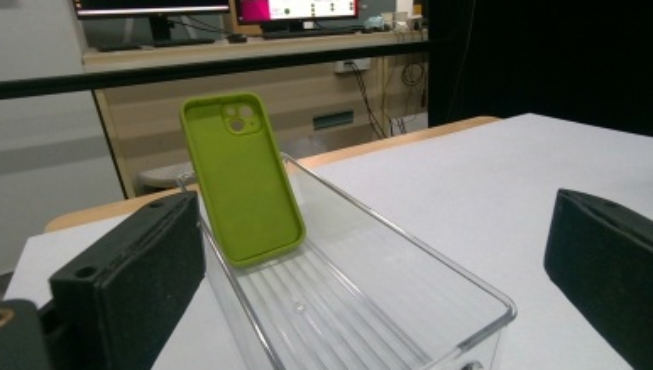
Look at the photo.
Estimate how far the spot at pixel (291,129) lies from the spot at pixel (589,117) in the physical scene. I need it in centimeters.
~111.9 cm
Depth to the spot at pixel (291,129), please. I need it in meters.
~1.641 m
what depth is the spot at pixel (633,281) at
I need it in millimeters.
~67 mm
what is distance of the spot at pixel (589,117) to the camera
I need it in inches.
~46.1 in
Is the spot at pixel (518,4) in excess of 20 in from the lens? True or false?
True
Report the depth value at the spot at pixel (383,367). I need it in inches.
~8.3 in
